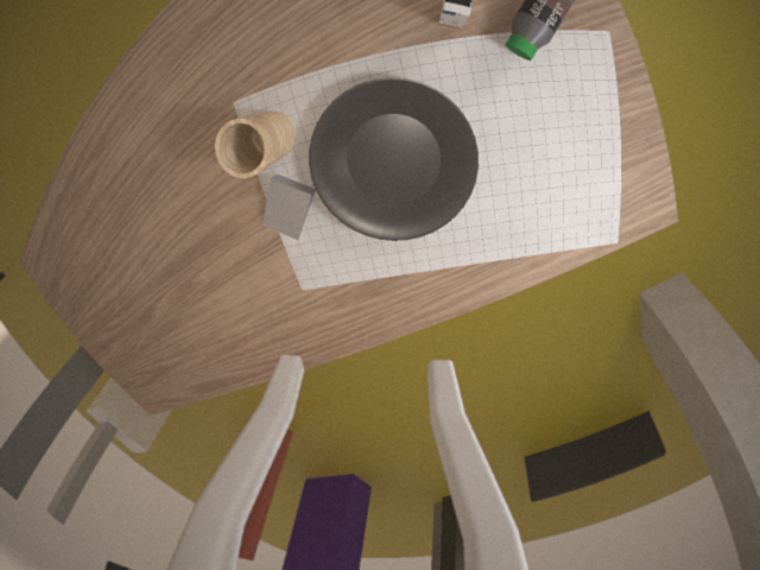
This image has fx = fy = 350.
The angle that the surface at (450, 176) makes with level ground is 23 degrees.
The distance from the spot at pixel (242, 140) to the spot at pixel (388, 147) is 162 mm.
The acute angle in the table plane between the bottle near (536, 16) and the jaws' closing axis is 63 degrees.
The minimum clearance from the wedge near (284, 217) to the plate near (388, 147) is 7 mm.
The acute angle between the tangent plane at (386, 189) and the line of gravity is 90 degrees.
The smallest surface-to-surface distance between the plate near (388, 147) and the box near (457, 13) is 68 mm.
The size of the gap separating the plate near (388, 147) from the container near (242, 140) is 23 mm.
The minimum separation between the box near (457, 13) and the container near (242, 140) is 191 mm.
